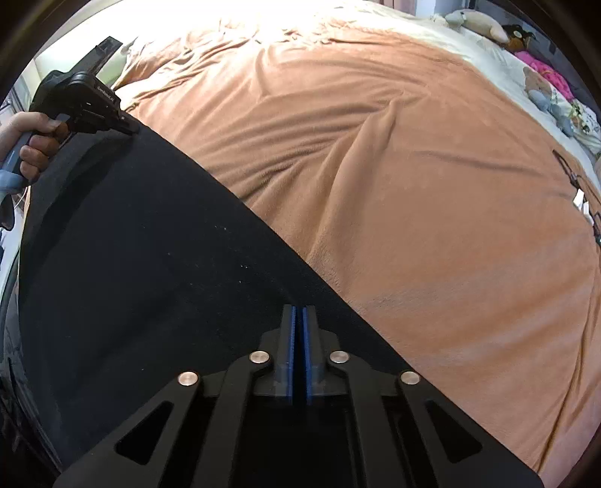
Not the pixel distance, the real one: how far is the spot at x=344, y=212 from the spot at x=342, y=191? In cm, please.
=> Roughly 2.0cm
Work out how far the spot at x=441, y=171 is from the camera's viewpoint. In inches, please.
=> Roughly 7.6in
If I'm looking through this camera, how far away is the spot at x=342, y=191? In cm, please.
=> Roughly 18.1cm
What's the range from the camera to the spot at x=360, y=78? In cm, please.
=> Roughly 27.8cm
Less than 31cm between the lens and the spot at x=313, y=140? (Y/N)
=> Y
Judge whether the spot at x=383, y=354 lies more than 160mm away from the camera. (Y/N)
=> N
